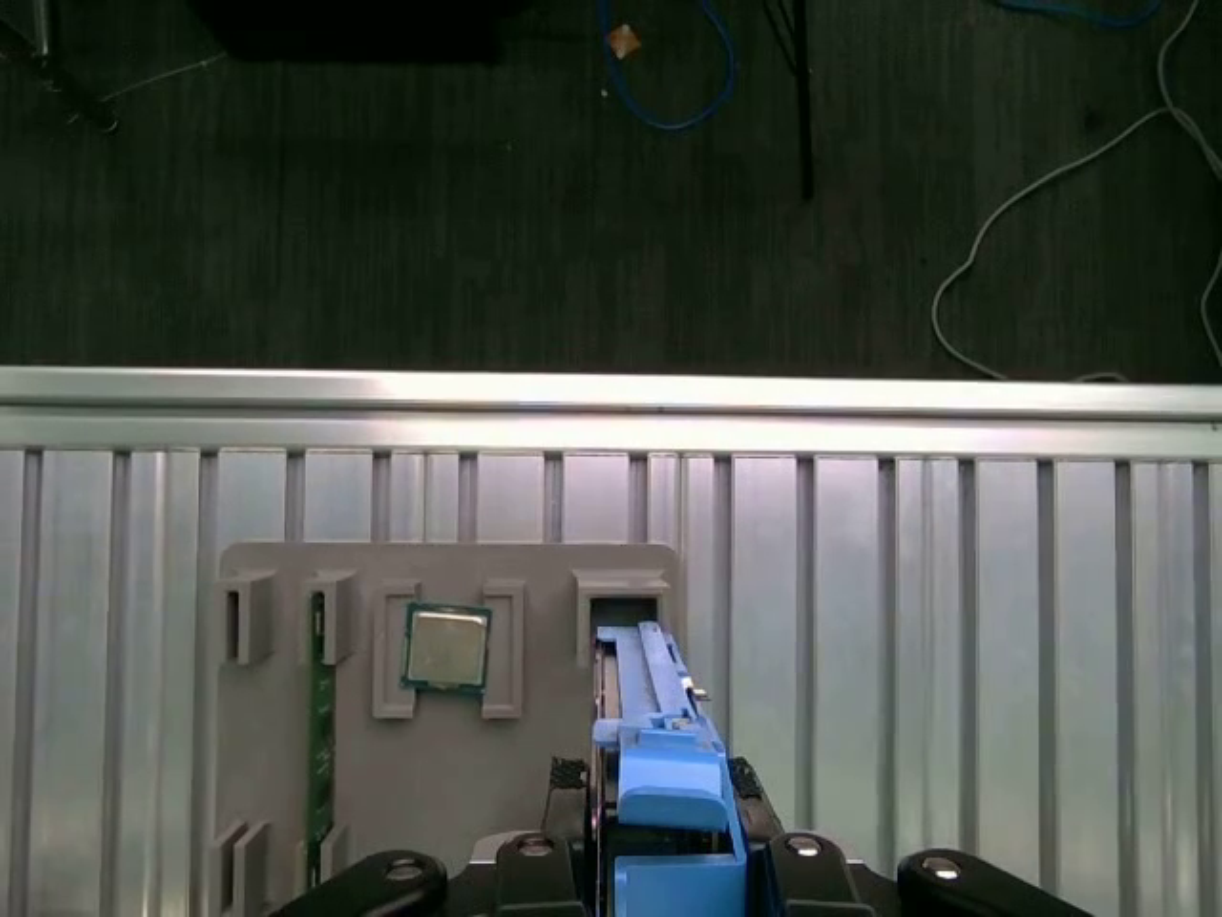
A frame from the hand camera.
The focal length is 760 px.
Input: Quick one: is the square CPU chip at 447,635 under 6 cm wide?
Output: Yes
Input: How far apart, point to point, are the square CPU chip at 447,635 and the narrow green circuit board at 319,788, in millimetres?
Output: I get 84 mm.
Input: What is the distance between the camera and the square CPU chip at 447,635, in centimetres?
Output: I'd estimate 32.8 cm.
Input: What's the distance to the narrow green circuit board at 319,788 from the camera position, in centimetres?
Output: Around 32.1 cm.
